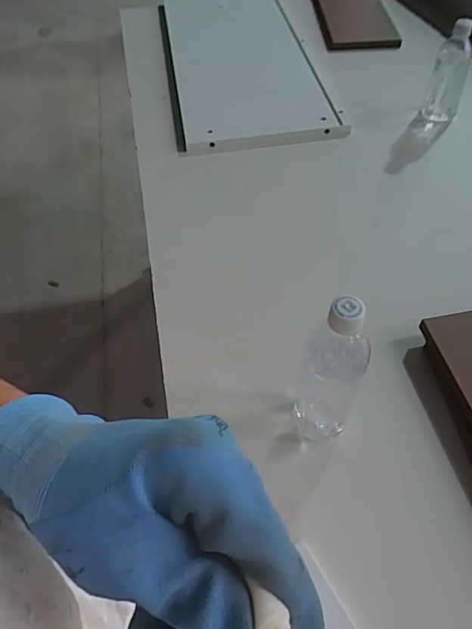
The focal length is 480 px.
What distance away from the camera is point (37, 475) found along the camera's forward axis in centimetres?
19.3

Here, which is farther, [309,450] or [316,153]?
[316,153]

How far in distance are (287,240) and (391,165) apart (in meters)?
0.249

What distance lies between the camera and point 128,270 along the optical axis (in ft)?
6.727

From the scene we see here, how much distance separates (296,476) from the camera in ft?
1.802

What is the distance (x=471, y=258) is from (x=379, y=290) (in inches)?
7.51

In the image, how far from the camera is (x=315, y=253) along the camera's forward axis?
1.024m

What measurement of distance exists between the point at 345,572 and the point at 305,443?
0.140m

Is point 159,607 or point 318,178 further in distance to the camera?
point 318,178

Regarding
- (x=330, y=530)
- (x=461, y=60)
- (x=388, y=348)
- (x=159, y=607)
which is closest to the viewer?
(x=159, y=607)

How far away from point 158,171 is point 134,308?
33.22 inches

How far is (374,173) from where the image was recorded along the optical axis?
0.935 m

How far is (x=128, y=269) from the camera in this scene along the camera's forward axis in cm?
205.0

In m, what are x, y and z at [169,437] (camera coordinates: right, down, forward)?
(-0.025, 0.047, 0.183)

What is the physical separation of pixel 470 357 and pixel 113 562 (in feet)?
1.839

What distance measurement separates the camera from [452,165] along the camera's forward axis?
3.115 feet

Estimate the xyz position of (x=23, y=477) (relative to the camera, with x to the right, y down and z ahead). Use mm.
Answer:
(-87, 67, 197)

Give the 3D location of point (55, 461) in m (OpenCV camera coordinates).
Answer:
(-0.072, 0.059, 0.193)

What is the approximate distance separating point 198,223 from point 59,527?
2.975ft

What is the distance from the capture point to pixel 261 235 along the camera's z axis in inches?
40.52

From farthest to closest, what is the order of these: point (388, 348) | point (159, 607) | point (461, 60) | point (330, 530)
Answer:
point (461, 60)
point (388, 348)
point (330, 530)
point (159, 607)

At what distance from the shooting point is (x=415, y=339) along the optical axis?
65.9 cm

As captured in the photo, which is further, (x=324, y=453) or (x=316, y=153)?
(x=316, y=153)
